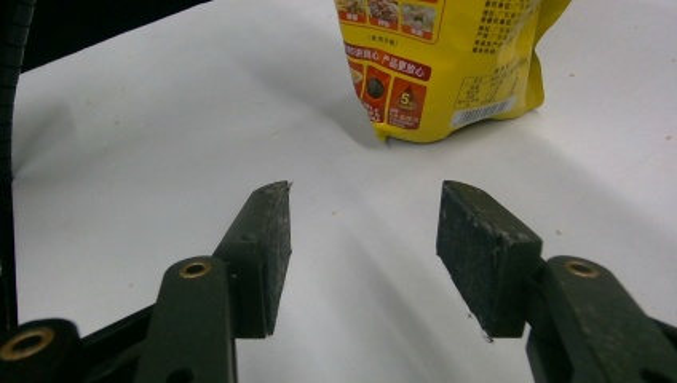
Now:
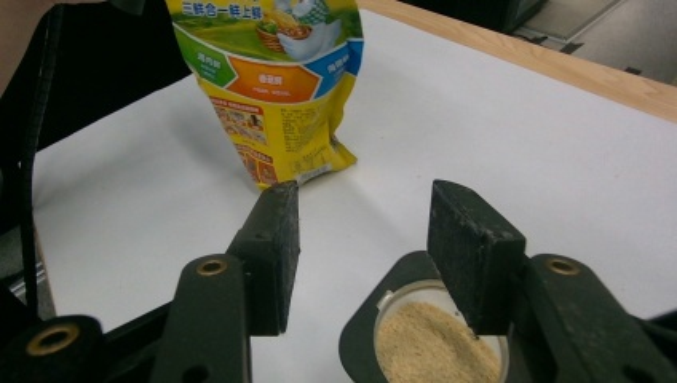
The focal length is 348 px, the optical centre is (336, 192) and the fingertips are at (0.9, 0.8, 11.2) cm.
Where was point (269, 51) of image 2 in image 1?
out of view
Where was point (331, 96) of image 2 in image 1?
out of view
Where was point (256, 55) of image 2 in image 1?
out of view
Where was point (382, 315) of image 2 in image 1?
out of view
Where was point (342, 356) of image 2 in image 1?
out of view
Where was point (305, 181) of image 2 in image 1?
[462, 126]
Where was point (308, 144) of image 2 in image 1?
[511, 44]
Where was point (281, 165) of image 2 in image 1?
[447, 84]
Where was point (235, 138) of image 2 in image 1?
[355, 32]
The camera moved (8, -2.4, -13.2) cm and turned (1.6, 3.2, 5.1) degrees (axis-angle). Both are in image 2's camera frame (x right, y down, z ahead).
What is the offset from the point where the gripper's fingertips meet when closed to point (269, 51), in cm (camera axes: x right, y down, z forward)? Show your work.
In image 1: out of view, so can't triangulate
Depth ≈ 22.7 cm
Right of the camera = (x - centre x) * depth / focal length = (269 - 336) * 22.7 / 348 = -4.4 cm
Down from the camera = (y - centre y) * depth / focal length = (51 - 192) * 22.7 / 348 = -9.2 cm
Offset = (right, down, depth) - fingertips = (-4.4, -9.2, 22.7) - (0.9, 0.8, 11.2) = (-5.3, -10.0, 11.5) cm
Between the fingers? no
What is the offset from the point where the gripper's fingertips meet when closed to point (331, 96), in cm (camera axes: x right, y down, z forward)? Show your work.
In image 1: out of view, so can't triangulate
Depth ≈ 25.4 cm
Right of the camera = (x - centre x) * depth / focal length = (331 - 336) * 25.4 / 348 = -0.4 cm
Down from the camera = (y - centre y) * depth / focal length = (96 - 192) * 25.4 / 348 = -7.0 cm
Offset = (right, down, depth) - fingertips = (-0.4, -7.0, 25.4) - (0.9, 0.8, 11.2) = (-1.3, -7.8, 14.2) cm
Between the fingers? no
